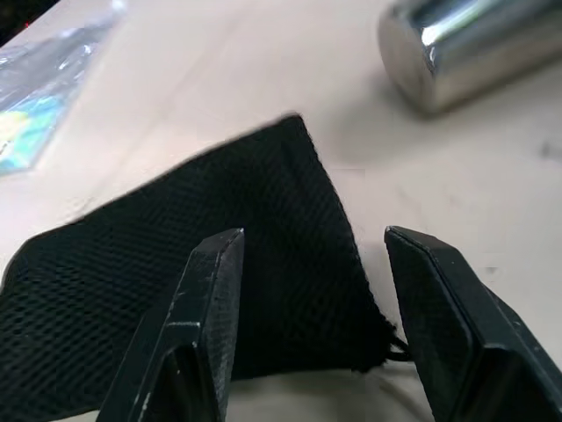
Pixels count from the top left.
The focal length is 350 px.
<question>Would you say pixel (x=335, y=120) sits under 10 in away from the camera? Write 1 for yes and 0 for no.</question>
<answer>1</answer>
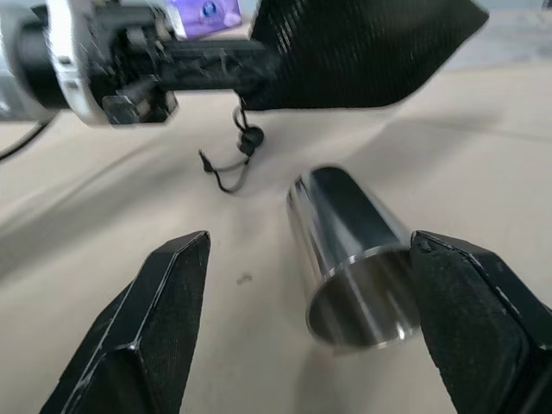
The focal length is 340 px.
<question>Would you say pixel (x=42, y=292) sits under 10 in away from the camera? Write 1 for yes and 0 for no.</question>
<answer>1</answer>
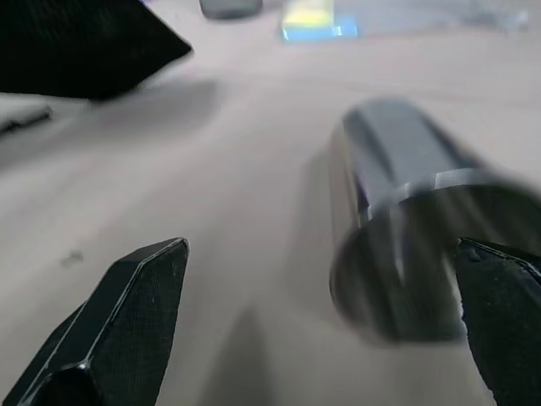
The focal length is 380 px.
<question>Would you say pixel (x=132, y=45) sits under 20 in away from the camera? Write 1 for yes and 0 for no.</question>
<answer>1</answer>
